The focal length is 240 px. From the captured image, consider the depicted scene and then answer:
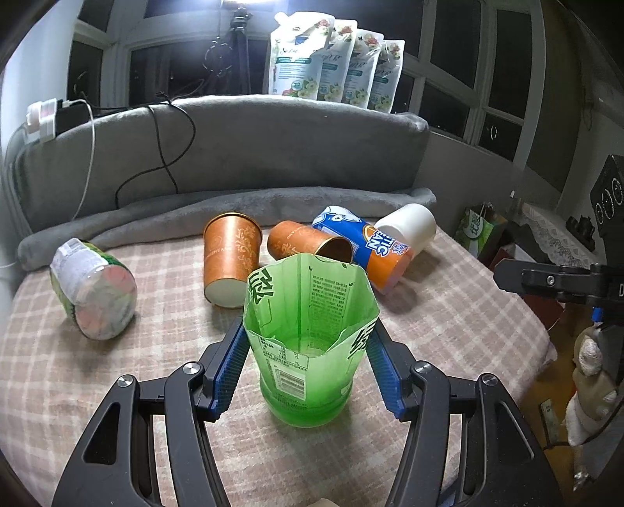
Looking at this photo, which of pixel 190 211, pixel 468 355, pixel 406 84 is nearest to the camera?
pixel 468 355

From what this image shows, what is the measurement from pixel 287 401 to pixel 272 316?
4.7 cm

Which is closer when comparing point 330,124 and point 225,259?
point 225,259

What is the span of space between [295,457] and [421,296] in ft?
0.78

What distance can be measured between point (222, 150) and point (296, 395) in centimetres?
33.1

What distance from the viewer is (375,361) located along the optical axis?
94mm

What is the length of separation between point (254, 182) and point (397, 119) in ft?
0.97

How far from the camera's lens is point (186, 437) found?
0.144 feet

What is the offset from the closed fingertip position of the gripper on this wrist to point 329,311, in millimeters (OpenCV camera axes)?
(13, -5, 3)

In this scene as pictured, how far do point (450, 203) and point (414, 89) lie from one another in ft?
3.32

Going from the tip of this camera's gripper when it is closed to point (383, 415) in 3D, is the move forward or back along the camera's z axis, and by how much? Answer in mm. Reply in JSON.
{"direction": "forward", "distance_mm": 31}

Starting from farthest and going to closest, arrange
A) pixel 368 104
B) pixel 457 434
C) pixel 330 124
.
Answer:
1. pixel 368 104
2. pixel 330 124
3. pixel 457 434

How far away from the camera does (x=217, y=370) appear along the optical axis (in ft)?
0.24

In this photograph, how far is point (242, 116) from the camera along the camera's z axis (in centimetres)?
29.2

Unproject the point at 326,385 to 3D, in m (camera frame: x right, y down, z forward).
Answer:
(0.008, 0.057, 0.097)

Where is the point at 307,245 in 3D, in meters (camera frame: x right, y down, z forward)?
(0.000, -0.014, 0.237)

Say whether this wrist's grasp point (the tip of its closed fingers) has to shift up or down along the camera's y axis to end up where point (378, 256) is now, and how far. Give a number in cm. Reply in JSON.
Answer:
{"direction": "up", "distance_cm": 3.8}

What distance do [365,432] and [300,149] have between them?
1.244 feet

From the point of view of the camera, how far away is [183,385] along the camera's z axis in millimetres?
64

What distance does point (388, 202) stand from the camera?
1.349 ft

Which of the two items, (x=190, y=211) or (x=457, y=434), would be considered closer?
(x=457, y=434)

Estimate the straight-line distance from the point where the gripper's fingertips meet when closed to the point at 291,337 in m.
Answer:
0.02

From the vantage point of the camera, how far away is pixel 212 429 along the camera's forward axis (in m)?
0.14

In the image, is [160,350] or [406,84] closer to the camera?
[160,350]

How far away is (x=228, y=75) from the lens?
1.031 ft

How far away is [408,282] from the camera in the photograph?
302 mm

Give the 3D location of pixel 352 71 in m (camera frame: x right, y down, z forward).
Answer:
(0.100, -0.414, 0.402)
